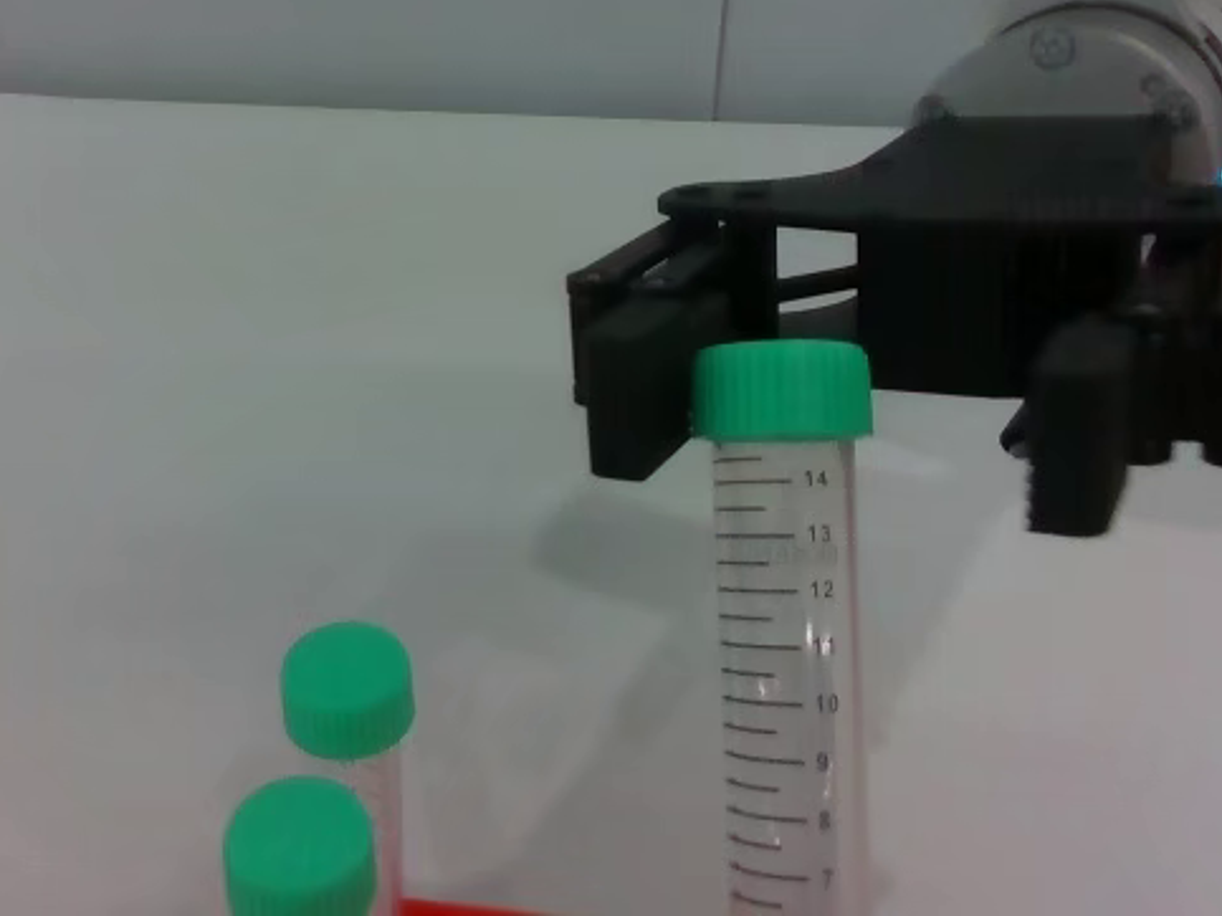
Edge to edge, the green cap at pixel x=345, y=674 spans 2 centimeters.
